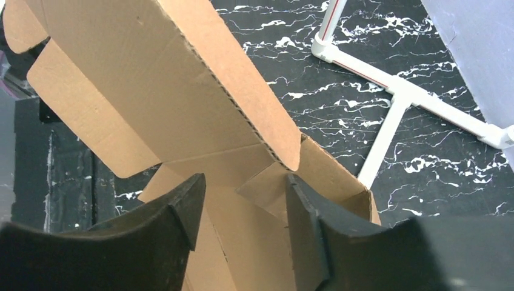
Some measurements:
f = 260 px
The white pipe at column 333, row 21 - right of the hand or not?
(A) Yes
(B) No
(A) Yes
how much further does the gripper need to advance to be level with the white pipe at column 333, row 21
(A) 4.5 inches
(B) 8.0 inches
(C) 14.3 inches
(C) 14.3 inches
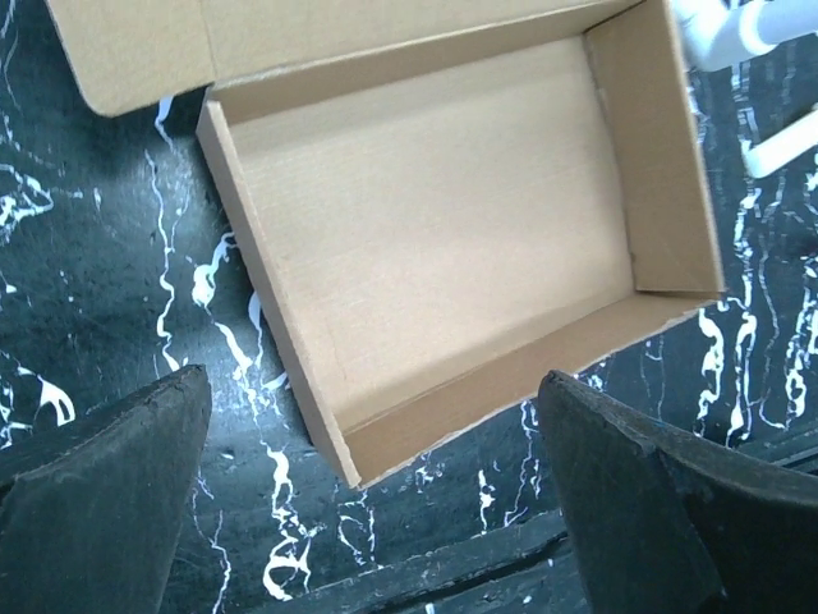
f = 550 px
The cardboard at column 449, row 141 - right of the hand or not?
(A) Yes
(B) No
(A) Yes
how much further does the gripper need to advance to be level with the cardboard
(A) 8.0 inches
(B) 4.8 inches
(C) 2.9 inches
(A) 8.0 inches
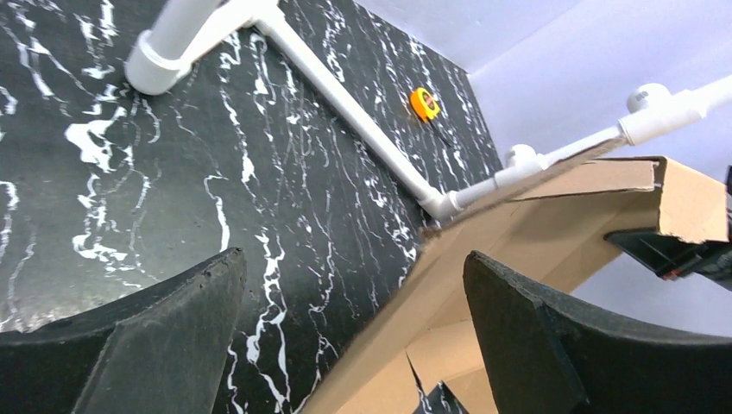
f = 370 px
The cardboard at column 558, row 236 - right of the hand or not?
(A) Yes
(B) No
(A) Yes
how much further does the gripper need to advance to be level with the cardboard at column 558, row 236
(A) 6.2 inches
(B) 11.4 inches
(A) 6.2 inches
